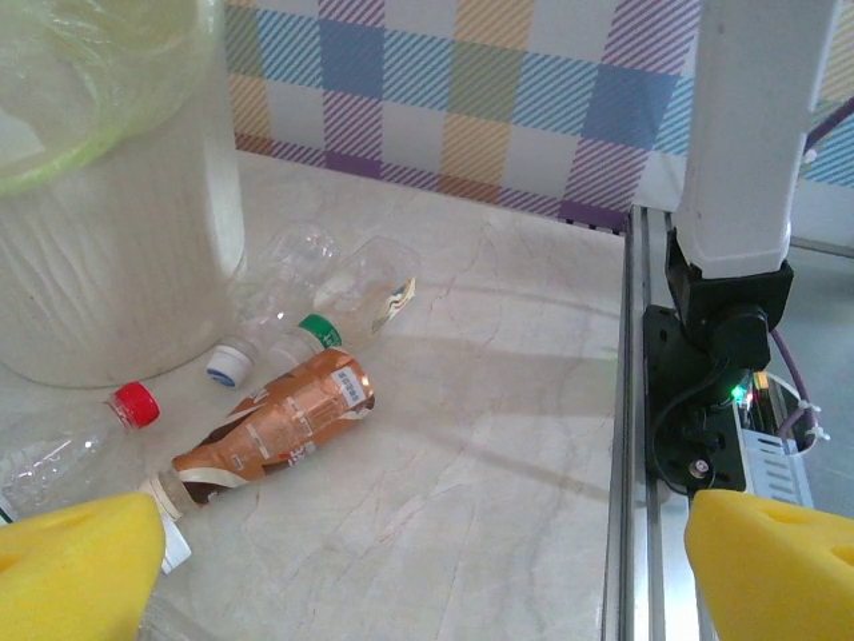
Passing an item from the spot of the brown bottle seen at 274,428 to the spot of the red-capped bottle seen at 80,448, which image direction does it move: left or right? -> Left
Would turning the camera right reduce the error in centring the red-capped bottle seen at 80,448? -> No
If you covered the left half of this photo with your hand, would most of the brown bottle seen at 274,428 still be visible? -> No
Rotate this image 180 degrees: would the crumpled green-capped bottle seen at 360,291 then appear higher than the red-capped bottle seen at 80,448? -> No
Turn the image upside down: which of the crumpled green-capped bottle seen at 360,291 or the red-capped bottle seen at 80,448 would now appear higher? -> The red-capped bottle
